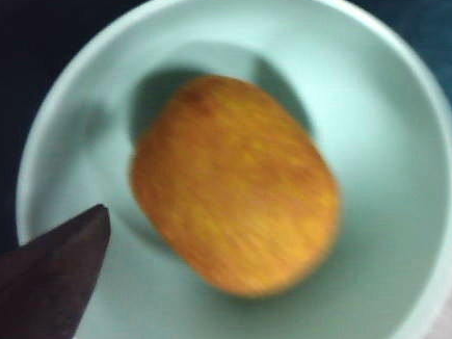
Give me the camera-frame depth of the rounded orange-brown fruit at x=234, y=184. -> Roughly 14.1 centimeters.
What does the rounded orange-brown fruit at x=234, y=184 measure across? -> Roughly 7.0 centimeters.
